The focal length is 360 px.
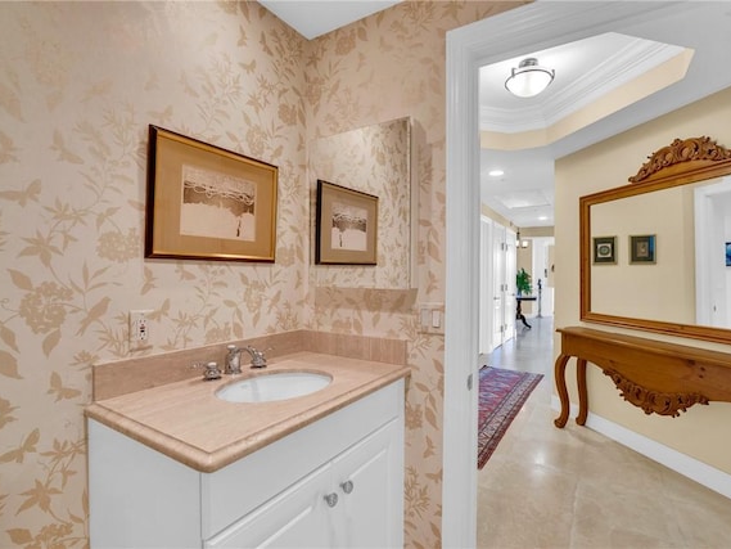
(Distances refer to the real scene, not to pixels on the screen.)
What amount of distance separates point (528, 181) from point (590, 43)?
2238 mm

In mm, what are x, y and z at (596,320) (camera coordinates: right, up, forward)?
(1859, -371, 2838)

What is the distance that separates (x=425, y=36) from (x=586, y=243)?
2.28 m

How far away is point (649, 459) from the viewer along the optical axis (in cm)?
248

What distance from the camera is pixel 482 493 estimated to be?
2099 millimetres

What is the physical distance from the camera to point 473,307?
142cm

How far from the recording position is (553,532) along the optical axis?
1772mm

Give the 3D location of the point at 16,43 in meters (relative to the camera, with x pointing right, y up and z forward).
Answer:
(-0.91, 0.60, 0.94)

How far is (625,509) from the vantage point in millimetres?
1949

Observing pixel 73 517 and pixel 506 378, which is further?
pixel 506 378

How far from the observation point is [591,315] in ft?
9.48

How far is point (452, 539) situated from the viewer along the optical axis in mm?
1403

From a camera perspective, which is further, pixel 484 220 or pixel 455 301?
pixel 484 220

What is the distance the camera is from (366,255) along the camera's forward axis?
5.33 ft

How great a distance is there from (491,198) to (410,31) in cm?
422

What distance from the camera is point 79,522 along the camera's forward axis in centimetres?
105

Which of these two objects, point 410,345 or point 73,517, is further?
point 410,345

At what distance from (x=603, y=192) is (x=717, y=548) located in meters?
2.27

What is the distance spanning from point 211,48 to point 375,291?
1156 mm

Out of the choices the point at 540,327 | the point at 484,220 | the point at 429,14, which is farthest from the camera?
the point at 540,327

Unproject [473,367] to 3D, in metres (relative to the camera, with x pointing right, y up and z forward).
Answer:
(0.44, -0.38, 1.44)

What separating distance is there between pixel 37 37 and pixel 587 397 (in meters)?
3.82

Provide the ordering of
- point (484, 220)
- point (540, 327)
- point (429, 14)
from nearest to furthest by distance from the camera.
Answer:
1. point (429, 14)
2. point (484, 220)
3. point (540, 327)
